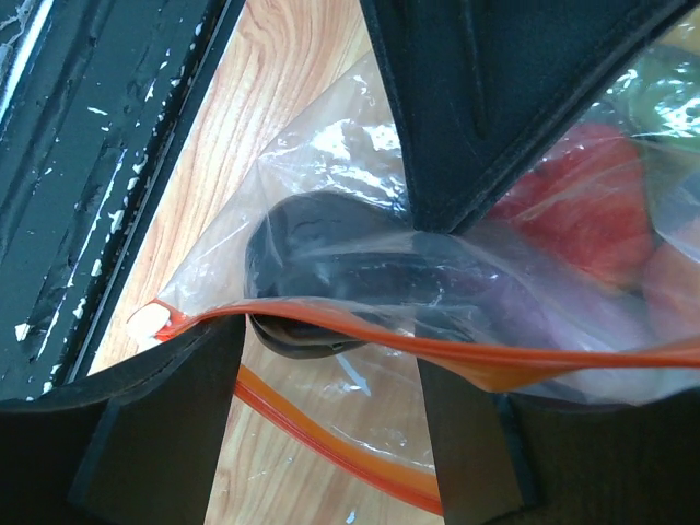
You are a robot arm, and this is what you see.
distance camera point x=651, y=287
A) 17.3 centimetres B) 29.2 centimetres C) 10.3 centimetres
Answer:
A)
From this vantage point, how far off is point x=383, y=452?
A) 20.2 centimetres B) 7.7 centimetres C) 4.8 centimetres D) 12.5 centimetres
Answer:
A)
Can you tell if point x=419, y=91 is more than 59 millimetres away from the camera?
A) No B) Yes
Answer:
B)
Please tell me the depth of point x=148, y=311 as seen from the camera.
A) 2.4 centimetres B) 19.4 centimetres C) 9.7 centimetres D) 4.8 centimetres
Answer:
B)
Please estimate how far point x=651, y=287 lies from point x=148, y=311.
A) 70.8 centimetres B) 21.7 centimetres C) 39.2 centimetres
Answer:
B)
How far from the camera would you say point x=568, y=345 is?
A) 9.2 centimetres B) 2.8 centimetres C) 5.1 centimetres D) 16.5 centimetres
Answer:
D)
